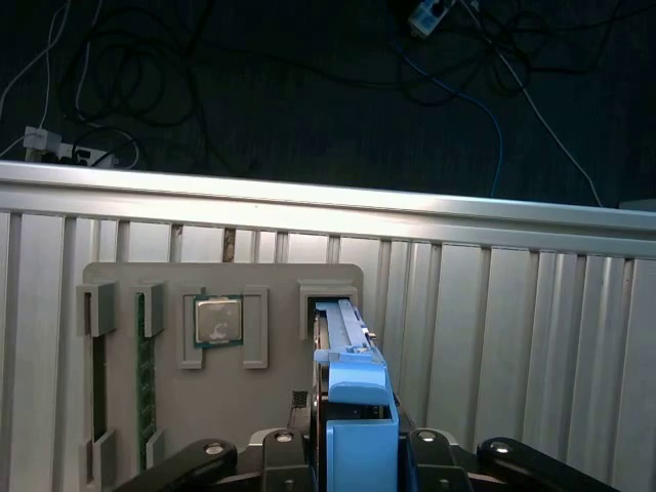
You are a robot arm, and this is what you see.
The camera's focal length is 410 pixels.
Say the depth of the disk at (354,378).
4.7 in
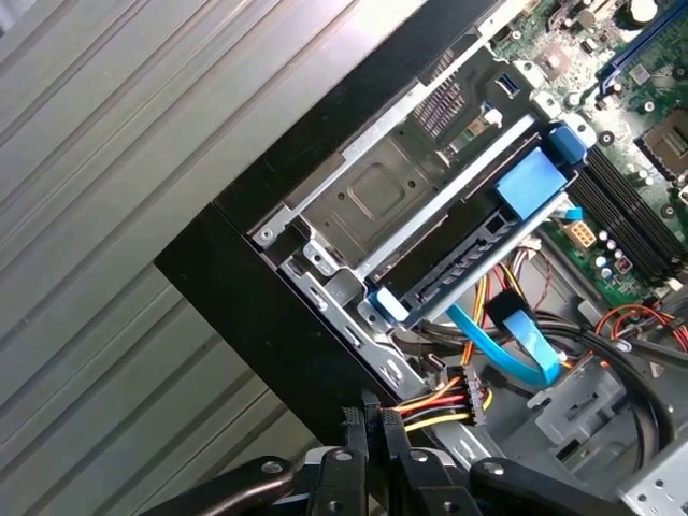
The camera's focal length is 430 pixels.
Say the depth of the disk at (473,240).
7.6 in
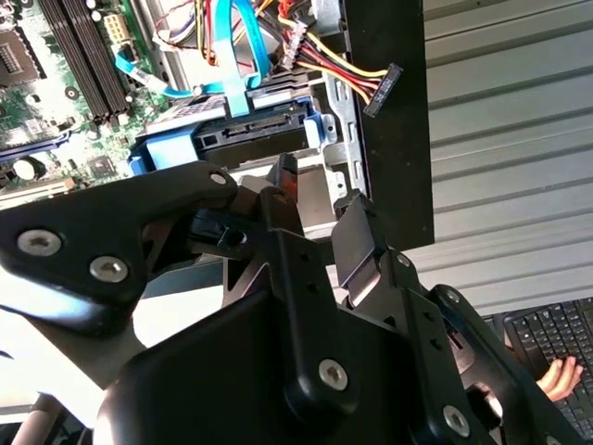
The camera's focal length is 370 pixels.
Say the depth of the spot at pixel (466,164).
15.2 in
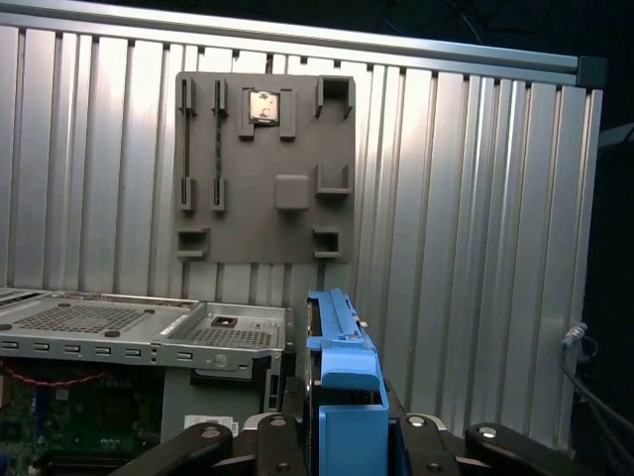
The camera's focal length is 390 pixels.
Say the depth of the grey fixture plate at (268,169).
17.7 in
